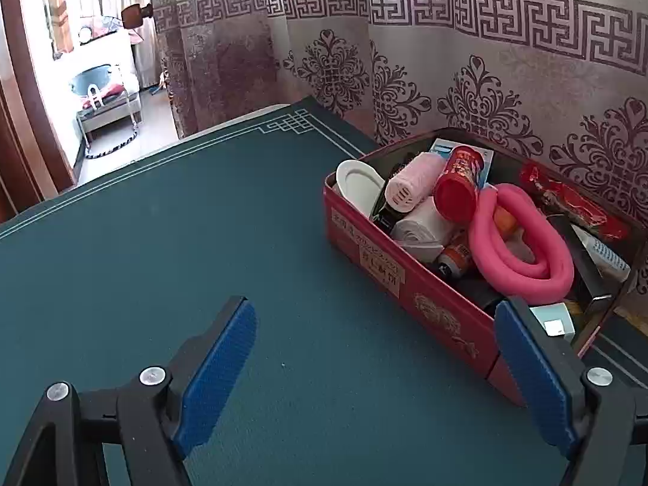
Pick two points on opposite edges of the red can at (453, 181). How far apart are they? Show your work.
True size ≈ 2.7 cm
Endpoints: (438, 178), (478, 188)
Size in pixels = √((478 − 438)² + (188 − 178)²) = 41 px
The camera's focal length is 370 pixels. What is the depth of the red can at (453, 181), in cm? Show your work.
Distance = focal length × true size ÷ size in pixels = 370 × 2.7 ÷ 41 = 24.4 cm
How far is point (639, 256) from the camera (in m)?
0.233
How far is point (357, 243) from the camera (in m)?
0.292
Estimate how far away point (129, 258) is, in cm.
31.7
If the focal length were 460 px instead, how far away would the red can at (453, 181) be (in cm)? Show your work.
Distance = focal length × true size ÷ size in pixels = 460 × 2.7 ÷ 41 = 30.3 cm
